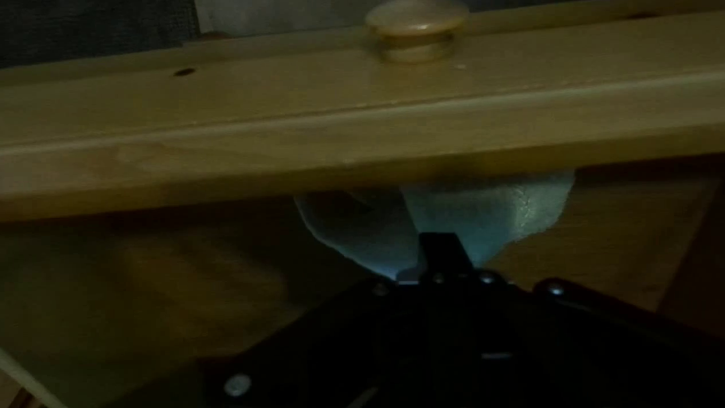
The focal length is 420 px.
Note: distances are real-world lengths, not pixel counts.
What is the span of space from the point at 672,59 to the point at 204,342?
0.414 m

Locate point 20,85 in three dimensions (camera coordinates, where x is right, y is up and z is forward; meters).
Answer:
(-0.173, 0.060, 0.214)

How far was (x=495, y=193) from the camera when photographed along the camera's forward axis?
0.550 feet

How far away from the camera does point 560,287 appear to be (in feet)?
0.391

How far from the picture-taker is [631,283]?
1.167 ft

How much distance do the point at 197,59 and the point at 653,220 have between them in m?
0.332

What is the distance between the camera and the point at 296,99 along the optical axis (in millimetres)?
164

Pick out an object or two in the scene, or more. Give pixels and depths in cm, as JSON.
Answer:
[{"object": "pale grey-blue towel", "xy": [488, 209], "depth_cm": 17.0}, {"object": "round knob", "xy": [417, 24], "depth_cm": 17.1}]

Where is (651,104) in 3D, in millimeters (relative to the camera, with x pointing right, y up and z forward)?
(96, 33, 140)

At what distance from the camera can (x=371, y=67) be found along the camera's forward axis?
18.0 centimetres

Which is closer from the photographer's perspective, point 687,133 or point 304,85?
point 687,133

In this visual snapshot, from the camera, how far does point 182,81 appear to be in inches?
7.58

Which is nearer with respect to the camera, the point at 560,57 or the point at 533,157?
the point at 533,157

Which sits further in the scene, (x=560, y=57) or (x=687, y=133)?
(x=560, y=57)

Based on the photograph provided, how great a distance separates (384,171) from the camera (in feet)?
0.453

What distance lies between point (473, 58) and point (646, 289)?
11.79 inches

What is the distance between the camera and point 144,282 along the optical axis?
35.2cm

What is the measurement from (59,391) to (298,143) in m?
0.251
